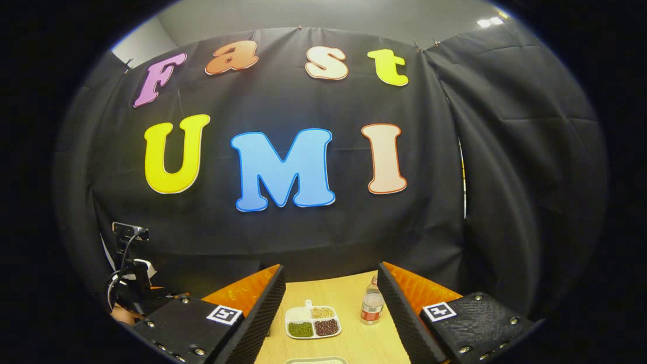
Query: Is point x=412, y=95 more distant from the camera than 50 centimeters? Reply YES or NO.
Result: YES.
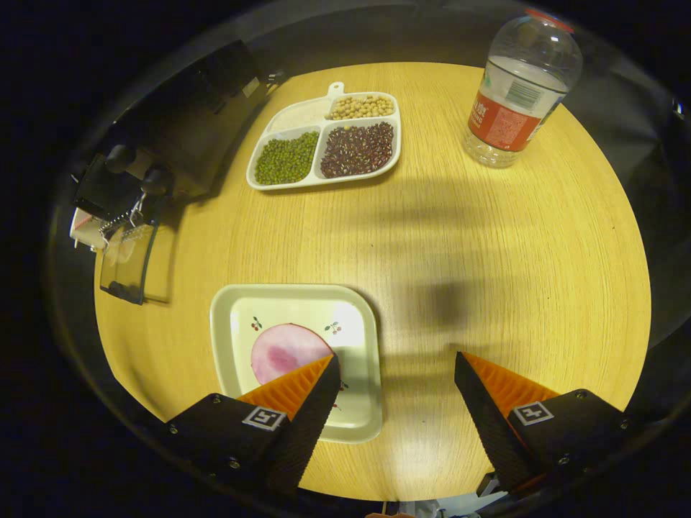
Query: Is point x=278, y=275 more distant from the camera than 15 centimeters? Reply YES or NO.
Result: YES.
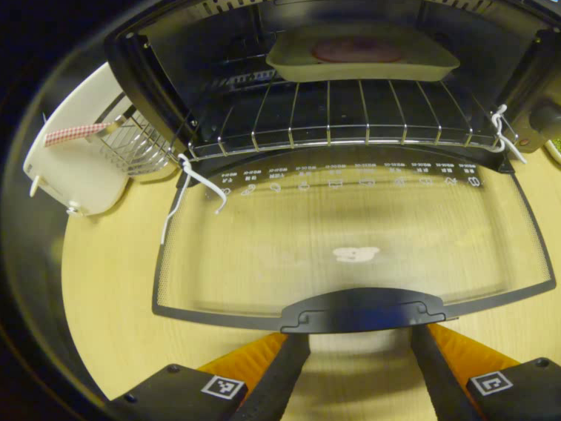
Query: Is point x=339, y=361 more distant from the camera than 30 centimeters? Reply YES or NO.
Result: NO.
